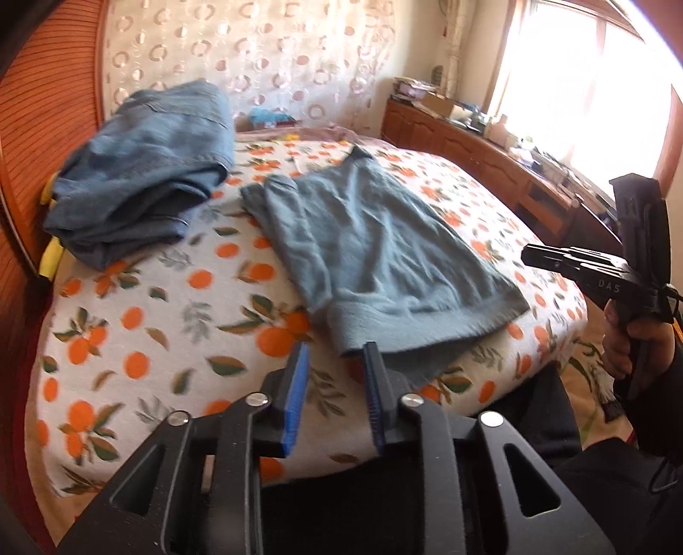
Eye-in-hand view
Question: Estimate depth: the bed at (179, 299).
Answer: Close to 17.2 cm.

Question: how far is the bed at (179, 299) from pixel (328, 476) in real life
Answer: Approximately 15.7 cm.

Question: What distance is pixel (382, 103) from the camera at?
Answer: I'd estimate 191.8 cm.

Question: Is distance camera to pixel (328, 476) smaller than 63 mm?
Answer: No.

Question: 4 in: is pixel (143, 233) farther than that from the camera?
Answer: Yes.

